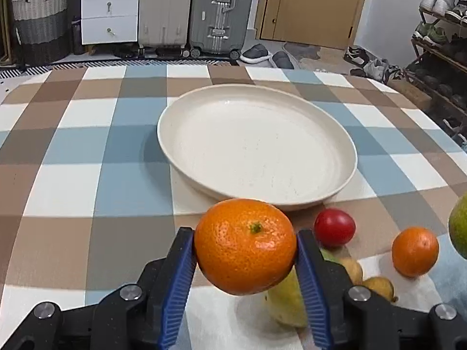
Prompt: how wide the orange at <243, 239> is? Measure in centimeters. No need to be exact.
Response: 4cm.

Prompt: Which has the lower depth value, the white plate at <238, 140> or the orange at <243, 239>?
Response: The orange.

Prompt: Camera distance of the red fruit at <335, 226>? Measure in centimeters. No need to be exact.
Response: 21cm.

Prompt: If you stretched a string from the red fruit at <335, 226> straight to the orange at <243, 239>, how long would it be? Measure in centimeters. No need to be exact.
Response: 13cm.

